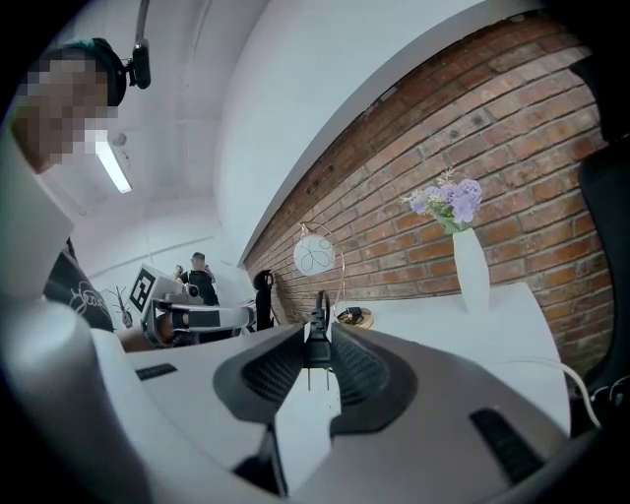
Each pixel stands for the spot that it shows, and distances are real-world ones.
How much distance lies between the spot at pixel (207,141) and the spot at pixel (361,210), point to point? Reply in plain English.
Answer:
Roughly 254.0 cm in a straight line.
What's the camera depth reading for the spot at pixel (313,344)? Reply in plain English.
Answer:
Maybe 10.9 cm.
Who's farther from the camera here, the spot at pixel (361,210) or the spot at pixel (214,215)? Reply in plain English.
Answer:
The spot at pixel (214,215) is farther.
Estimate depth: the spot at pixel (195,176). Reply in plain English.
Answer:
That's 209.9 cm.
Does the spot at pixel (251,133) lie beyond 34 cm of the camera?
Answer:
Yes
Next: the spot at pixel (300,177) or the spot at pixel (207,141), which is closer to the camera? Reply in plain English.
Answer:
The spot at pixel (300,177).
